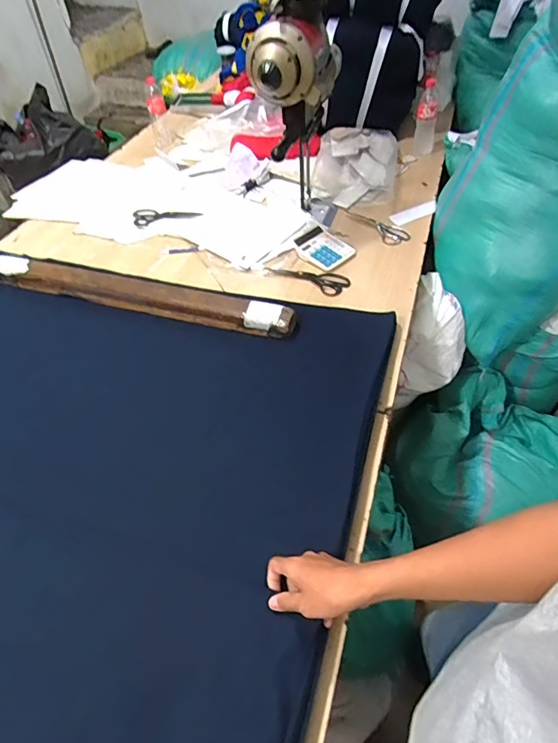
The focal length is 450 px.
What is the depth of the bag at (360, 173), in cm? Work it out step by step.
Opposite edges: (313, 168), (398, 168)
Actual span ~ 27.9 cm
Span in the image = 398 - 313 = 85 px
Depth = focal length * actual span / span in the image = 450 * 27.9 / 85 = 147.7 cm
